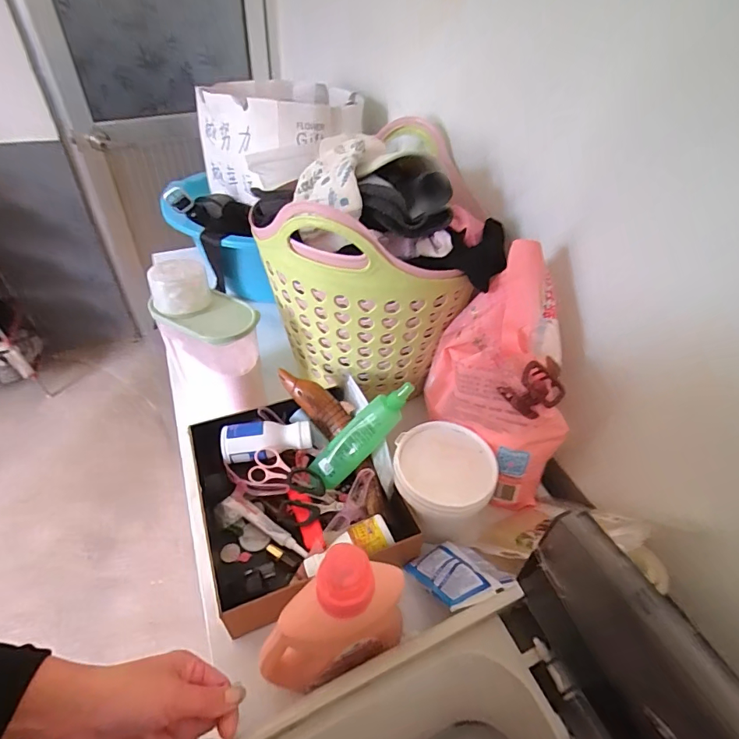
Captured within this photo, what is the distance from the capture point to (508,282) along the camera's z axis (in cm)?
55.4

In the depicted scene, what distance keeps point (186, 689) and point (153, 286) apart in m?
0.47

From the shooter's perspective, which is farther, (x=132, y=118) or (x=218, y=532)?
(x=132, y=118)

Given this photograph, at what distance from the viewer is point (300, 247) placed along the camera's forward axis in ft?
1.79

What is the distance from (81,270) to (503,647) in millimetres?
1869

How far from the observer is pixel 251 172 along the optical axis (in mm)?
807

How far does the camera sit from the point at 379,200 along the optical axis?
553 millimetres

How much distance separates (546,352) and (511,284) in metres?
0.10

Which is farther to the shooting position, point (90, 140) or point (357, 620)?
point (90, 140)

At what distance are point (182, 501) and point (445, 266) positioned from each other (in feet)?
4.01

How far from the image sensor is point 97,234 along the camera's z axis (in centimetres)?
162.9

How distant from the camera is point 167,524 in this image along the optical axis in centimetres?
136.5

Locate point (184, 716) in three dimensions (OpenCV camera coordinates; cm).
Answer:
(-14.5, 27.2, 34.3)

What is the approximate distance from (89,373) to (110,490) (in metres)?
0.60

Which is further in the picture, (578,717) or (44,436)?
(44,436)

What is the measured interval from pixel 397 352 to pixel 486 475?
21.8cm

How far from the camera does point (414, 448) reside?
1.927 feet

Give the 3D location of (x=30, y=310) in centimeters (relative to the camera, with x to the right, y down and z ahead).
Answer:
(-132.3, -22.9, 170.6)

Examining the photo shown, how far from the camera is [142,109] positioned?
4.603ft

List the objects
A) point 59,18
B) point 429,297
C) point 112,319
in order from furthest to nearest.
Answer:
point 112,319 > point 59,18 > point 429,297

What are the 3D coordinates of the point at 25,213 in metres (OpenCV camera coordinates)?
(-1.178, -0.535, 1.498)

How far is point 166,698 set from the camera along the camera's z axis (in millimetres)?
339

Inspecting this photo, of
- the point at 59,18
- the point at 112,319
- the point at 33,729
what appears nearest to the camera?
the point at 33,729
